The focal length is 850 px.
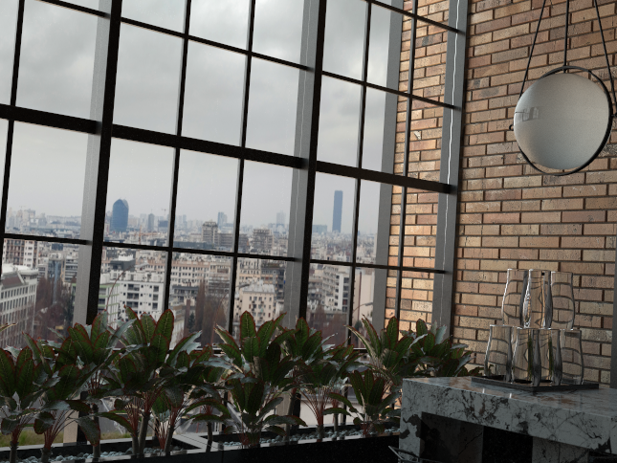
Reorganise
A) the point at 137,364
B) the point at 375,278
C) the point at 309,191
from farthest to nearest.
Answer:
1. the point at 375,278
2. the point at 309,191
3. the point at 137,364

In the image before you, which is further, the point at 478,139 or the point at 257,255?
the point at 478,139

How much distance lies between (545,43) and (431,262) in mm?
1500

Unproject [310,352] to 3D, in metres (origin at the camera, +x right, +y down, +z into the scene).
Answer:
(0.01, 0.59, 4.17)

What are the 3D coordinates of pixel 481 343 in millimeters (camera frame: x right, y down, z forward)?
(1064, 690, 5211)

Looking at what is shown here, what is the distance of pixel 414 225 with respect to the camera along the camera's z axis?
5.30 meters

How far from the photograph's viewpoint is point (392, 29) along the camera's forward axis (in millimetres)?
5188

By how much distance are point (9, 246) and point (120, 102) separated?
33.9 inches

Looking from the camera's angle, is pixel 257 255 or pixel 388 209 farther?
pixel 388 209

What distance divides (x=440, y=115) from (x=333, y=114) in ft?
2.98

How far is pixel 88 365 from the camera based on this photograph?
344cm

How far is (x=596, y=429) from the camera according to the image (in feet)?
7.93

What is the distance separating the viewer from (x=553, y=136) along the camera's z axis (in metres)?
2.87

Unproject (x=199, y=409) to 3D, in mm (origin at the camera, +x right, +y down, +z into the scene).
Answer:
(-554, 907, 4316)

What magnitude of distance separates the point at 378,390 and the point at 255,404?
761 millimetres

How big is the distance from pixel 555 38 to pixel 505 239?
48.0 inches

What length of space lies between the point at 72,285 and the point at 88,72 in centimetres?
99

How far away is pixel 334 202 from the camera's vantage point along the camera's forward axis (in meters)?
4.89

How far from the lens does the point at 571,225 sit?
4783mm

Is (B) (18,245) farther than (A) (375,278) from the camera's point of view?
No

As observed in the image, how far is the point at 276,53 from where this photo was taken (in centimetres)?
463

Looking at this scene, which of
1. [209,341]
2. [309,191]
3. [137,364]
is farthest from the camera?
[309,191]

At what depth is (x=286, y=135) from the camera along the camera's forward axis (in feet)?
15.3
